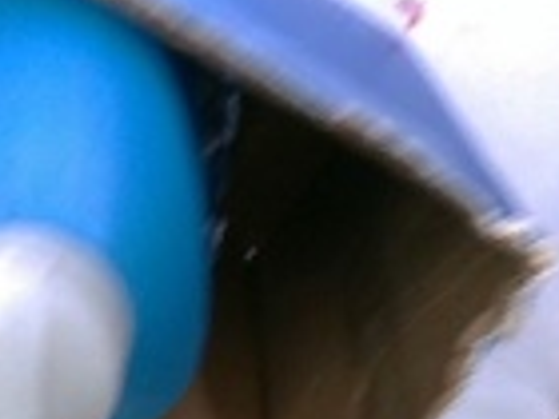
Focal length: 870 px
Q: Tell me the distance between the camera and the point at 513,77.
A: 30.7cm
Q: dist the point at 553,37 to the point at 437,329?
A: 16.4cm
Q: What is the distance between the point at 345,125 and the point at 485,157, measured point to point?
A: 19.0cm
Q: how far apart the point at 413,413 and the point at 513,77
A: 17.0cm
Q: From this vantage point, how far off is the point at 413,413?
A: 17.1cm
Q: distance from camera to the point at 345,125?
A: 13.9cm
